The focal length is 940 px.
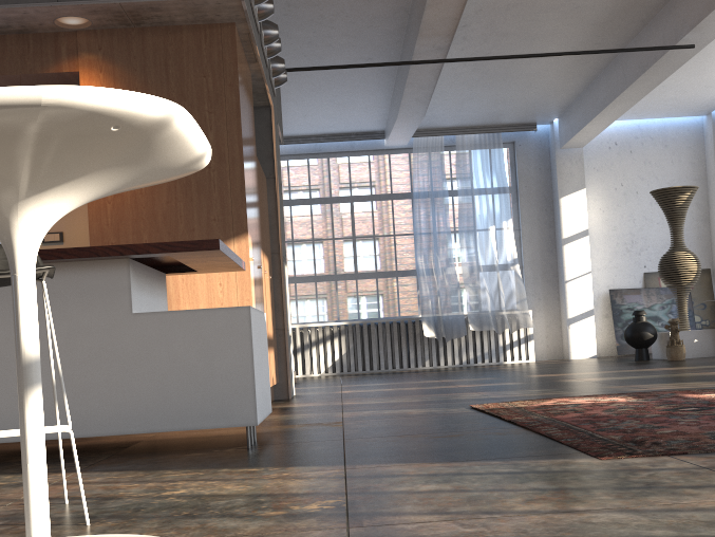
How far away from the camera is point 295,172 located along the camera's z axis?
15.9m

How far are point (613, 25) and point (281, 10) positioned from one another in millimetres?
3923

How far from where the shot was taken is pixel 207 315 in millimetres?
4303

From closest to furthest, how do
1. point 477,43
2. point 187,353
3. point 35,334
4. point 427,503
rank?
point 35,334 < point 427,503 < point 187,353 < point 477,43

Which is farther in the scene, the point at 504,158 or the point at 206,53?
the point at 504,158

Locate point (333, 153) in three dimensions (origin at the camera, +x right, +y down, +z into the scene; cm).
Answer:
(-41, -192, 1593)

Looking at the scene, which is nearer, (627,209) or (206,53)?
(206,53)

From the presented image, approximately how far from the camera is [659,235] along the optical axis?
52.3ft

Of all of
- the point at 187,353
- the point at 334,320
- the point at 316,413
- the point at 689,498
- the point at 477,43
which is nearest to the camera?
the point at 689,498

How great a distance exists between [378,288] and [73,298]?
11.6m

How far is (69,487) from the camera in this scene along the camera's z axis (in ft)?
11.0

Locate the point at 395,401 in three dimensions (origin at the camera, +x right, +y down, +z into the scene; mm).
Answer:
(295, 1027, 7187)

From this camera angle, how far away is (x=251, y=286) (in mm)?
6442

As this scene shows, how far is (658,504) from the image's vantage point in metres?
2.27

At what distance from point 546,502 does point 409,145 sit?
13846 millimetres

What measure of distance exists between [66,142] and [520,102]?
1300 centimetres

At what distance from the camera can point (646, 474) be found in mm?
2769

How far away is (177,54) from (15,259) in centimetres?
472

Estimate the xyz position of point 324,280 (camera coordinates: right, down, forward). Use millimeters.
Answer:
(-550, 209, 15739)

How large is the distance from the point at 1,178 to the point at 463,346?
1374 centimetres

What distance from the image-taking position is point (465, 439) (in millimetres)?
4095

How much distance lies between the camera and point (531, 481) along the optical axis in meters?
2.77

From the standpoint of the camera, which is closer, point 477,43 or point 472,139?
point 477,43
